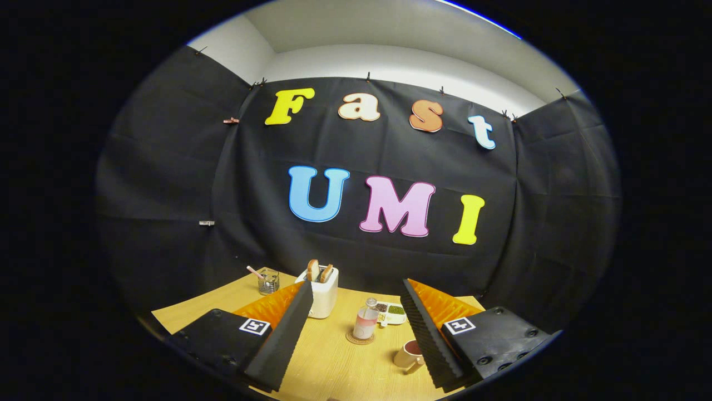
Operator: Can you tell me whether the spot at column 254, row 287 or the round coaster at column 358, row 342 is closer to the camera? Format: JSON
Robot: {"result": "round coaster at column 358, row 342"}
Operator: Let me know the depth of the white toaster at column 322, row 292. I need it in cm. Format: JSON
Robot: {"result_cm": 49.0}
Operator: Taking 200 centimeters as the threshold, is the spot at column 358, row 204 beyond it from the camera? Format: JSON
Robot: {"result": false}
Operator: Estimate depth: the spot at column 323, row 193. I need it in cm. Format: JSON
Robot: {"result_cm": 87.1}
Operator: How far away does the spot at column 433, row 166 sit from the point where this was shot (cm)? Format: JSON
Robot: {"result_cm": 88.4}
